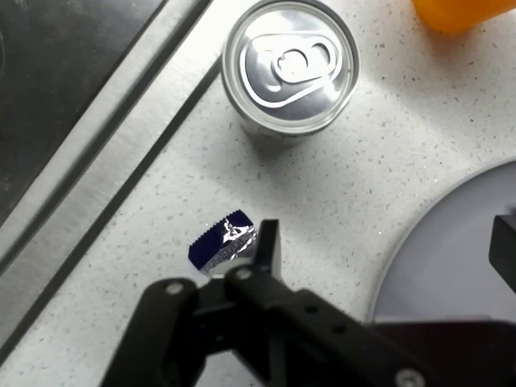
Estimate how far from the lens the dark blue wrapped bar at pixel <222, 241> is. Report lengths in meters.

0.248 m.

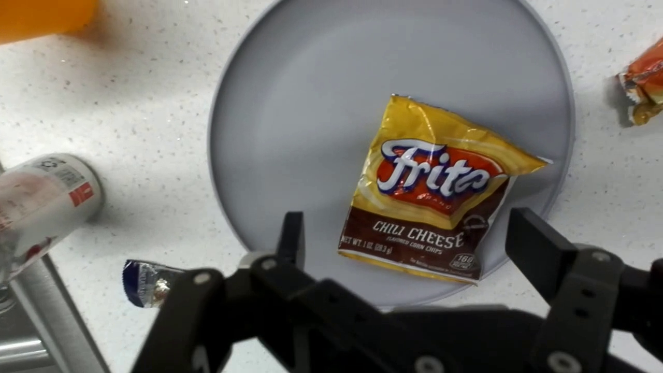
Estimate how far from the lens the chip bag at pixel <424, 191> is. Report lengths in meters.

0.280 m.

